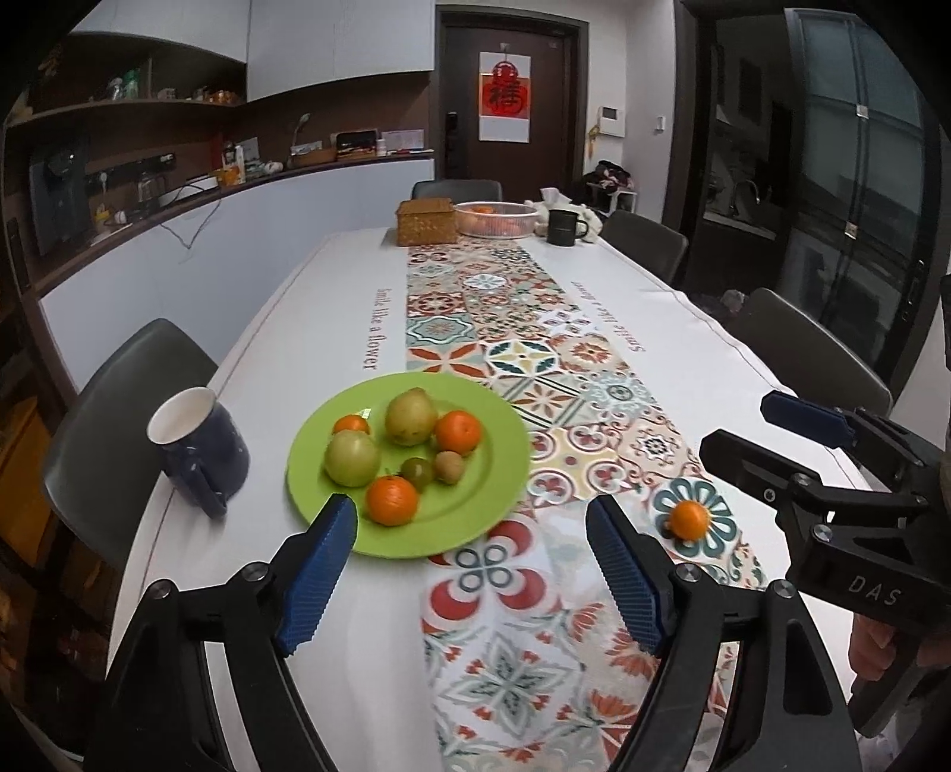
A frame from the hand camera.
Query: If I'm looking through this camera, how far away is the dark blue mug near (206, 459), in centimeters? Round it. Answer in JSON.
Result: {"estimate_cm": 25}
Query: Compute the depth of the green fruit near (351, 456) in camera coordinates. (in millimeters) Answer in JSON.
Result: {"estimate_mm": 281}
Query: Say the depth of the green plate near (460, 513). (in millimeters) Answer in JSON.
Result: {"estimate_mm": 273}
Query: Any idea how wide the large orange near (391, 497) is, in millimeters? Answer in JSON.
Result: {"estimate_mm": 39}
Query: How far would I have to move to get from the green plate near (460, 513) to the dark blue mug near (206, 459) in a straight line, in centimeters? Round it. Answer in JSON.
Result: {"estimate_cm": 22}
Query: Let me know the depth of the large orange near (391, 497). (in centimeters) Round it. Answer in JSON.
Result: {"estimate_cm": 26}
